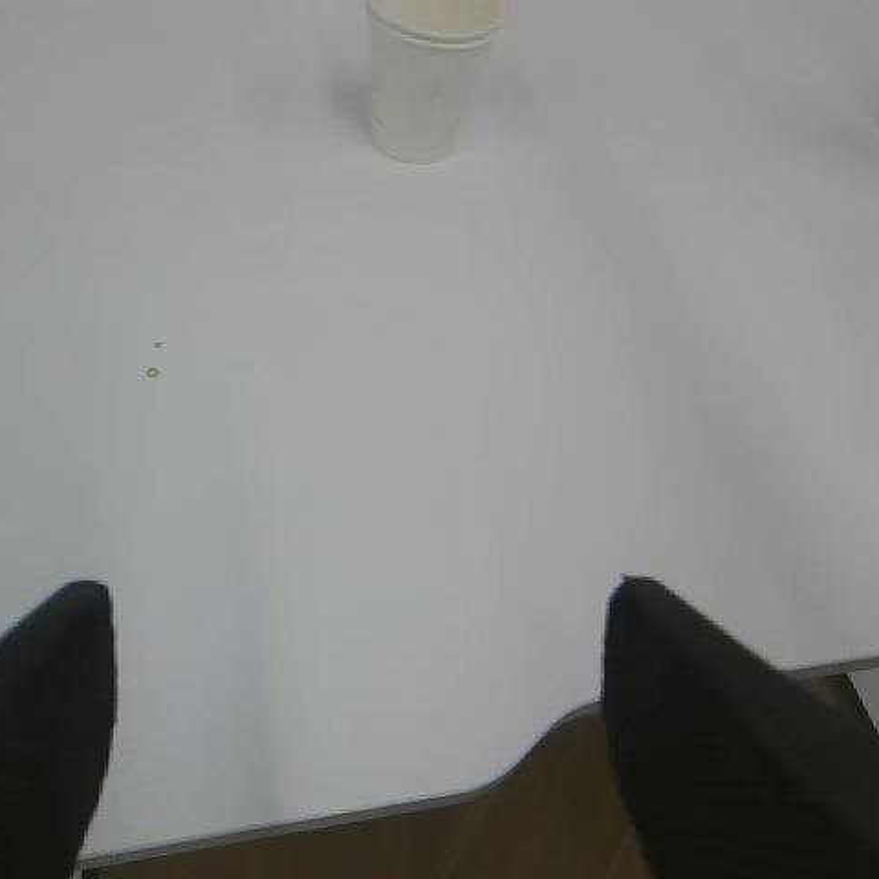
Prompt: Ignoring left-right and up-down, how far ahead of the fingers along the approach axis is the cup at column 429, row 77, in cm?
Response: approx. 43.0 centimetres

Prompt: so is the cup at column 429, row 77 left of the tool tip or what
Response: no

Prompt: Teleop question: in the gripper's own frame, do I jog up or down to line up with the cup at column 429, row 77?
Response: up

